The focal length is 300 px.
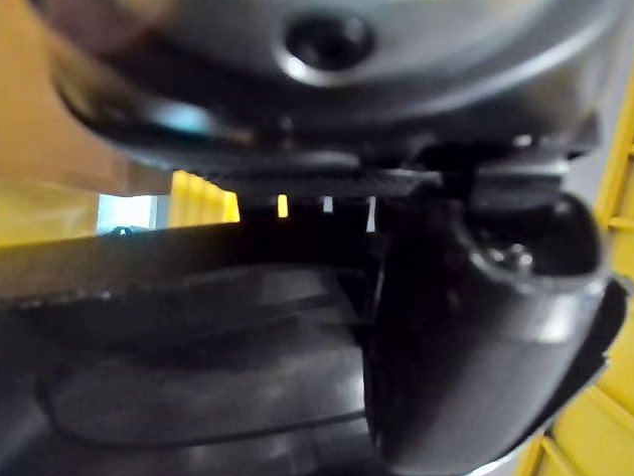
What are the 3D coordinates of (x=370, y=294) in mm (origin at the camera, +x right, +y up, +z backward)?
(13, -14, -72)

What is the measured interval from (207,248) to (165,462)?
72 mm

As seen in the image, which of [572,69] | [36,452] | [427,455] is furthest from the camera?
[36,452]

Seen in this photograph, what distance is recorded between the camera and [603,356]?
56 mm

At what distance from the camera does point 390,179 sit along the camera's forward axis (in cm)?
5.5

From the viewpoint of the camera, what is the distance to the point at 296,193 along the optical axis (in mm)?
63

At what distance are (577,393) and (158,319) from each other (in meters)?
0.096

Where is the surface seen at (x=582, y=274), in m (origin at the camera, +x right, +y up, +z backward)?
(0.040, -0.005, -0.043)

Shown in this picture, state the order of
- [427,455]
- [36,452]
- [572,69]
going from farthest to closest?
[36,452], [427,455], [572,69]

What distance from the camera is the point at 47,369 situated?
7.8 cm

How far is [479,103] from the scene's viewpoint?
0.144 ft

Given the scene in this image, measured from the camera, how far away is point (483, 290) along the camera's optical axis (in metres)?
0.043

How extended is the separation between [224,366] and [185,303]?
0.022 meters

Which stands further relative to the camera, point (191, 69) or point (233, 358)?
point (233, 358)

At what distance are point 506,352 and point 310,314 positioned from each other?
4.4 centimetres

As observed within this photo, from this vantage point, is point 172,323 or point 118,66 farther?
point 172,323

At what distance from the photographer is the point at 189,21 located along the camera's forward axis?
0.043 m

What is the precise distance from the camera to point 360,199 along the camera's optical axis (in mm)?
72

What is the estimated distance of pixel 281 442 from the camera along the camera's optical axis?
0.093 metres

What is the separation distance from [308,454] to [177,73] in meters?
0.106

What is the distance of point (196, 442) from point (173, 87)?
99 millimetres

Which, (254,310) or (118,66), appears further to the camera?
(254,310)

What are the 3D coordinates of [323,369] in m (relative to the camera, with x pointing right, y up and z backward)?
(0.002, -0.036, -0.081)
